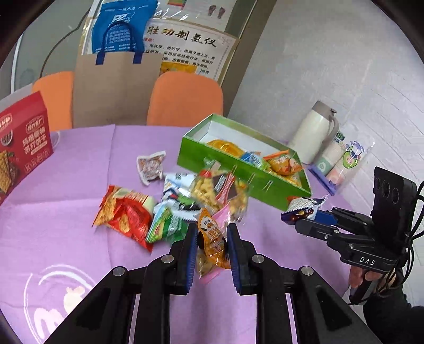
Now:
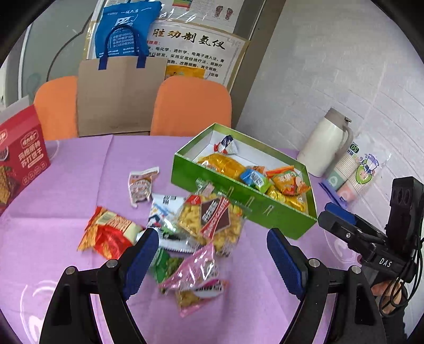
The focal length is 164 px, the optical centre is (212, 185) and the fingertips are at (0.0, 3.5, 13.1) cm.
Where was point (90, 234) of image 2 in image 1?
[107, 208]
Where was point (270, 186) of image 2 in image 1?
[267, 167]
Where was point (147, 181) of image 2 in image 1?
[157, 162]
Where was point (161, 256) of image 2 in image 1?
[181, 225]
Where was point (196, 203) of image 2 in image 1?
[208, 176]
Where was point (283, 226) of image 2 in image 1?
[281, 200]
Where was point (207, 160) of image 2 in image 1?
[210, 144]
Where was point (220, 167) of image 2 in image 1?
[222, 151]
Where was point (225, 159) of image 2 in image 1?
[225, 144]
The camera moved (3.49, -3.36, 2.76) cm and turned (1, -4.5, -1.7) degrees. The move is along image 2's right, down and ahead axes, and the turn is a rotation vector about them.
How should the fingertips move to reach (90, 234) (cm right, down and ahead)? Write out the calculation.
In image 1: (107, 208)
Lens distortion: too large to triangulate
Depth: about 15.8 cm
Right of the camera: about -15.6 cm
Down from the camera: about 6.3 cm
Offset = (right, down, depth) - fingertips = (-15.6, 6.3, 15.8) - (0.0, 3.5, 13.1) = (-15.6, 2.8, 2.7) cm
Between the fingers? no
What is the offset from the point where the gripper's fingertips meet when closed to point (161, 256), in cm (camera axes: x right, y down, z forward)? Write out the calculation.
In image 1: (181, 225)
Lens distortion: too large to triangulate
Depth: about 17.6 cm
Right of the camera: about -6.1 cm
Down from the camera: about 8.5 cm
Offset = (right, down, depth) - fingertips = (-6.1, 8.5, 17.6) - (0.0, 3.5, 13.1) = (-6.1, 5.0, 4.5) cm
Between the fingers? no
